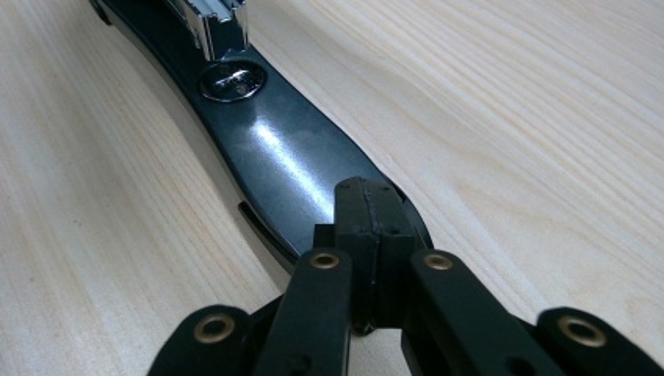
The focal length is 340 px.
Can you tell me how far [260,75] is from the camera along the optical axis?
149 mm

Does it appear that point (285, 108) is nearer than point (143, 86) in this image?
Yes

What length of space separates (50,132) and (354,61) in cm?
13.8

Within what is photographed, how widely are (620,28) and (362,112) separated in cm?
19.1

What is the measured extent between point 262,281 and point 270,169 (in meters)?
0.04

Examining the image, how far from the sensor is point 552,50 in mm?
197

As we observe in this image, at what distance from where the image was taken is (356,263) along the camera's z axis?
77mm

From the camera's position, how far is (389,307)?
0.254 ft

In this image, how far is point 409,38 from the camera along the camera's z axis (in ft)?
0.62

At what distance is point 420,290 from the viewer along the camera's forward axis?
6.6cm

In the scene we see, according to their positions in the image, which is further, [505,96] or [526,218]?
[505,96]

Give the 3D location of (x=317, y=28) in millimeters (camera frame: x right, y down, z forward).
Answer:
(-8, -87, 185)

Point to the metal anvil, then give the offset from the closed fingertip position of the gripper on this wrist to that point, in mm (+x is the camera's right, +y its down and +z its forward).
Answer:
(230,83), offset (-52, -51, 32)

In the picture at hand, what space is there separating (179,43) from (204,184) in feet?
0.23

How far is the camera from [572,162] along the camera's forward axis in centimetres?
15.8

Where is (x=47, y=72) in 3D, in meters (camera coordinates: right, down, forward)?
(-0.127, -0.052, 0.152)

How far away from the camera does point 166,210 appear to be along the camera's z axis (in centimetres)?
12.6

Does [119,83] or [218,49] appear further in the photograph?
[119,83]
